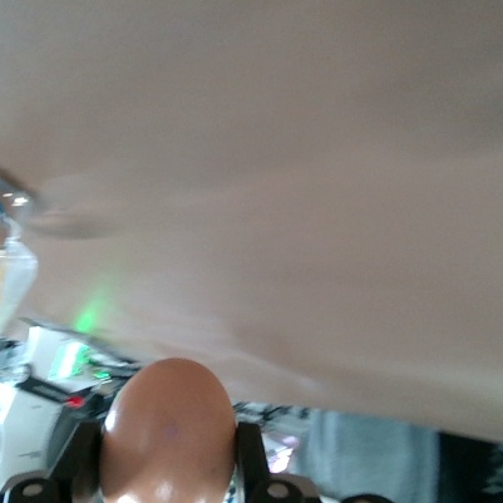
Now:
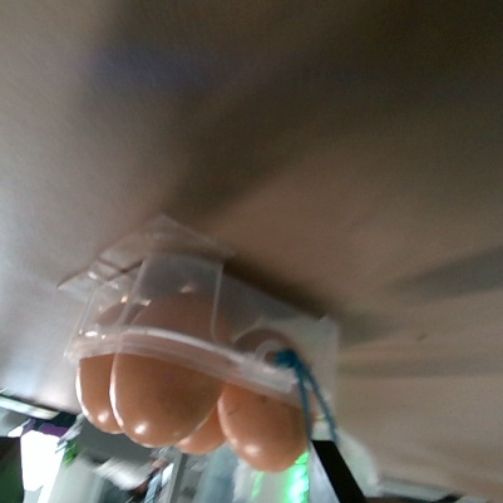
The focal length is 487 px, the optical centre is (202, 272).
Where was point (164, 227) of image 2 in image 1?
out of view
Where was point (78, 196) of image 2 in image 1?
out of view
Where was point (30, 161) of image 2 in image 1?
out of view
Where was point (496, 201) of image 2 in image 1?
[42, 145]
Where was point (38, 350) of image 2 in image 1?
out of view
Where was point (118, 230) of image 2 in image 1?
out of view
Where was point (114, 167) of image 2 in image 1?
out of view
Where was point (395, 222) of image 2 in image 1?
[21, 147]
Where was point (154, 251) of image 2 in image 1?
out of view
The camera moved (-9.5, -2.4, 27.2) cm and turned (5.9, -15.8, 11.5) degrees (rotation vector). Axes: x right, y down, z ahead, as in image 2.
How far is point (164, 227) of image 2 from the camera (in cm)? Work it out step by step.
In image 1: out of view, so can't triangulate
Depth: about 16.4 cm
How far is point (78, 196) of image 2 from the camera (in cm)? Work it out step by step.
In image 1: out of view, so can't triangulate
Depth: about 16.0 cm
